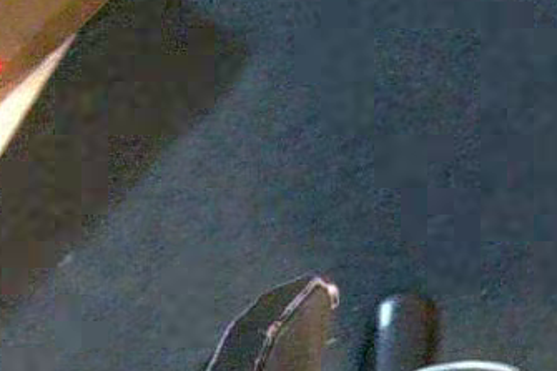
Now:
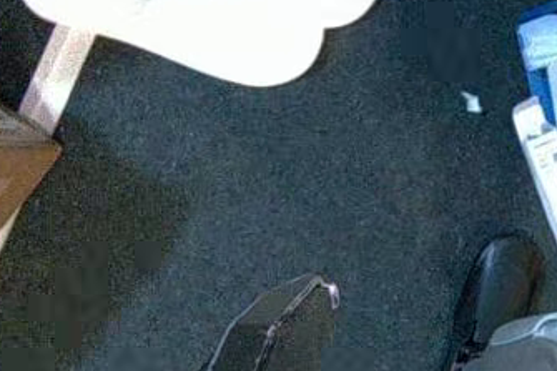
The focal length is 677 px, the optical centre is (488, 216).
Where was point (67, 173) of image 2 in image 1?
[126, 8]
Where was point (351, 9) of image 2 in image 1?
out of view
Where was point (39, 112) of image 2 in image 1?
out of view
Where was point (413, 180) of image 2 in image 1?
[470, 48]
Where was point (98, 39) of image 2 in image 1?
out of view
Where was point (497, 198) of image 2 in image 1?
[548, 74]
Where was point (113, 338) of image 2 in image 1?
[156, 180]
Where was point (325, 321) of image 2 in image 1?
on the gripper
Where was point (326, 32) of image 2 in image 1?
out of view
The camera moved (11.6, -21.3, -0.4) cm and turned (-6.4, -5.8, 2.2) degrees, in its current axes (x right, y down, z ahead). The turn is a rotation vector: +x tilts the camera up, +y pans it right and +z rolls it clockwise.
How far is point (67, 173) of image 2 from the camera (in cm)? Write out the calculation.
Same point in image 1: (126, 8)
Lens distortion: small
With the camera's turn undone = (126, 8) rotated by (6.4, 5.8, -2.2) degrees = (189, -53)
Shift in y = -53 − 173 = -226 px
Pixels from centre = -53 − 216 = -269 px
Depth = (focal length × move down − pixels from centre × move ahead) / shift = (677 × (-21.3) − (-269) × (-0.4)) / (-226) = (-14420.1 − 107.6) / (-226) = -14527.7 / (-226) = 64.3 cm
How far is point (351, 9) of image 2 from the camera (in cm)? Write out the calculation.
Same point in image 1: out of view, so can't triangulate
Estimated depth ≈ 63.9 cm
